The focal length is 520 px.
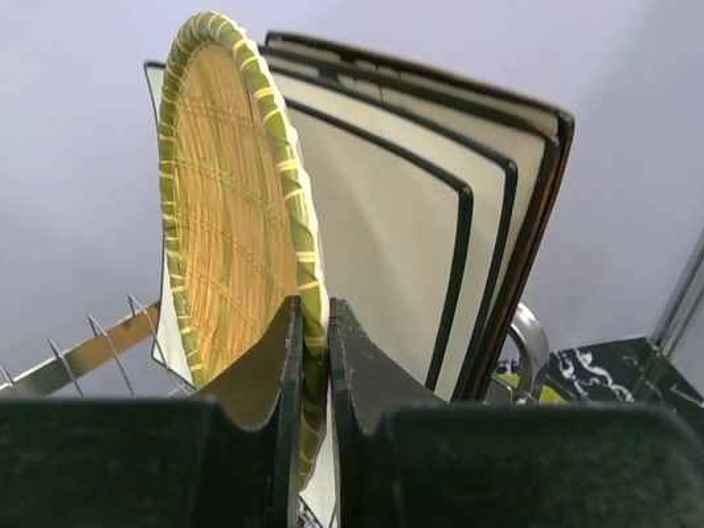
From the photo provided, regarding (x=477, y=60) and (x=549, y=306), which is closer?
(x=477, y=60)

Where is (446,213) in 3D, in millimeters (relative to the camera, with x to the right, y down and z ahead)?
(32, -17, 177)

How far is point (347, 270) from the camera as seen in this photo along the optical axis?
0.228 metres

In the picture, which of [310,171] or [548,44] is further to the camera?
[548,44]

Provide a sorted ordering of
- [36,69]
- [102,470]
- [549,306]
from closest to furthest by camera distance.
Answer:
[102,470] < [36,69] < [549,306]

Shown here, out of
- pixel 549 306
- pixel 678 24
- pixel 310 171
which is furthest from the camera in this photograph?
pixel 549 306

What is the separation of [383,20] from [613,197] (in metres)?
0.384

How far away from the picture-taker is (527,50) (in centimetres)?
51.5

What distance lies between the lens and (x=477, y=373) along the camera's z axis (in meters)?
0.268

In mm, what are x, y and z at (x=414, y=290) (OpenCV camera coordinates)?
(24, 10, 202)

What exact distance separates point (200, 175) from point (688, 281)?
31.32 inches

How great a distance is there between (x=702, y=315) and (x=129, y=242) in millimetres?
790

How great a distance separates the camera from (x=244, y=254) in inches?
7.29

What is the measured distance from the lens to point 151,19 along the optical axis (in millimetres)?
421

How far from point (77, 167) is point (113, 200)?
0.046 m

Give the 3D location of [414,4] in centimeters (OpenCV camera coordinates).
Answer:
(5.7, -23.7, 46.4)

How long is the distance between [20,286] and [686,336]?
911mm

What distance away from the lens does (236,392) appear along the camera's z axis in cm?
8.1

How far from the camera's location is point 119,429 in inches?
1.30

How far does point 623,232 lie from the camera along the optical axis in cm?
70.2

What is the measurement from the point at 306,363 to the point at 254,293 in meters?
0.070

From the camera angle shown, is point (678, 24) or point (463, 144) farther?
point (678, 24)

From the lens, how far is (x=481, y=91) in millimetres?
237
